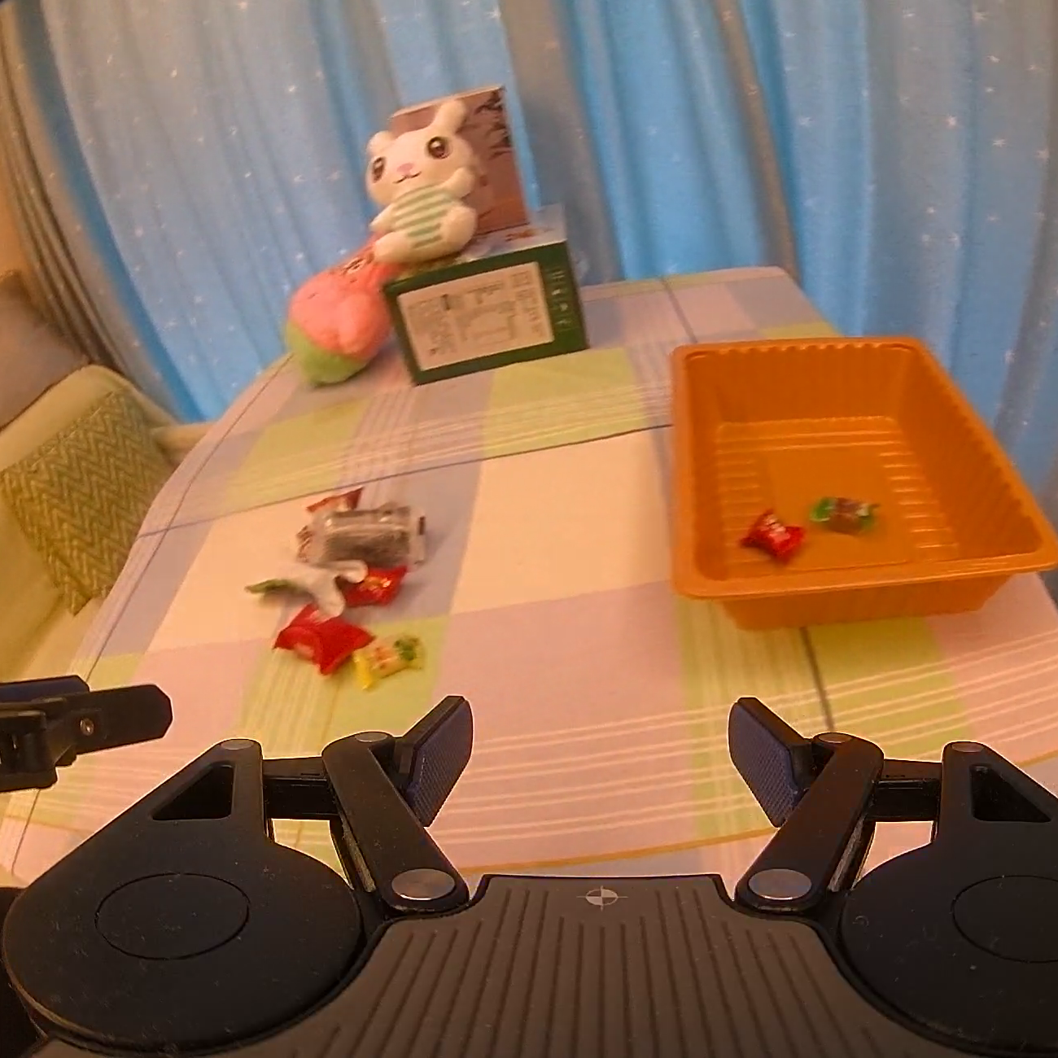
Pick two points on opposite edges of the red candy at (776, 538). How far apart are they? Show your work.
True size: about 3.4 cm
Edges: (752, 526), (799, 550)
Apparent size = sqrt((799 - 752)^2 + (550 - 526)^2) = 53 px
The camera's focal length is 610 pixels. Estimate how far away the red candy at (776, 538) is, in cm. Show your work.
Distance = focal length * true size / apparent size = 610 * 3.4 / 53 = 39.1 cm
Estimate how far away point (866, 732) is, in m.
0.288
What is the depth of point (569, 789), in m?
0.299
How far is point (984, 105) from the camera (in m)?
0.536
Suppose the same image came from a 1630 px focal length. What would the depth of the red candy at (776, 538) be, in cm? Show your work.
Distance = focal length * true size / apparent size = 1630 * 3.4 / 53 = 104.6 cm
